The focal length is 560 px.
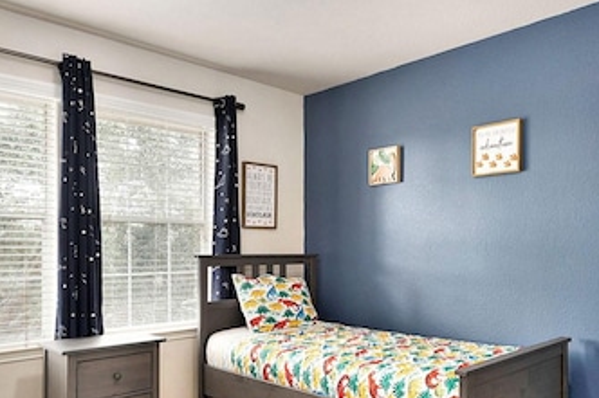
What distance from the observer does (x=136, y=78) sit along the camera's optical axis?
3.72 m

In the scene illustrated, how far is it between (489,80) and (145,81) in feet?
7.19

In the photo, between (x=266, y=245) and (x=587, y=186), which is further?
(x=266, y=245)

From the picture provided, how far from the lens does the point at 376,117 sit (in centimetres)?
416

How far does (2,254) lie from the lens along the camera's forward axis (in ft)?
10.2

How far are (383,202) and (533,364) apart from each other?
1718 millimetres

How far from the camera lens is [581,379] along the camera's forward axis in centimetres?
289

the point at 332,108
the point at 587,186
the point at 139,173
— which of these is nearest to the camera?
the point at 587,186

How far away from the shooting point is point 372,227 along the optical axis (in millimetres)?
4119

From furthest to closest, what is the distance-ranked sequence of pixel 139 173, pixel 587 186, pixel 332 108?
1. pixel 332 108
2. pixel 139 173
3. pixel 587 186

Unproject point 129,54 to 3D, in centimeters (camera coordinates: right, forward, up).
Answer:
(-107, 370, 90)

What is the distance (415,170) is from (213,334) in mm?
1793

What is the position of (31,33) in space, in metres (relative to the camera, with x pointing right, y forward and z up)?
(-1.48, 3.29, 0.91)

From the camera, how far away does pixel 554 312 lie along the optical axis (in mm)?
3041

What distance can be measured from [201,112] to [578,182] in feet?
8.22

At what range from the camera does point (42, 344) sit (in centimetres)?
309

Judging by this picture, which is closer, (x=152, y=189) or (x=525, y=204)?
(x=525, y=204)

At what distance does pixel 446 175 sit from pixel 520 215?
0.59 m

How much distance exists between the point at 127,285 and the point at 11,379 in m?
0.85

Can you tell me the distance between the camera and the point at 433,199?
3.71 metres

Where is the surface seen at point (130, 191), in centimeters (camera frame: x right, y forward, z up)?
(-108, 368, 4)

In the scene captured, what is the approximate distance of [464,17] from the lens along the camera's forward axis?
10.5ft

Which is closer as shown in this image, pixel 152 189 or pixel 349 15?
pixel 349 15
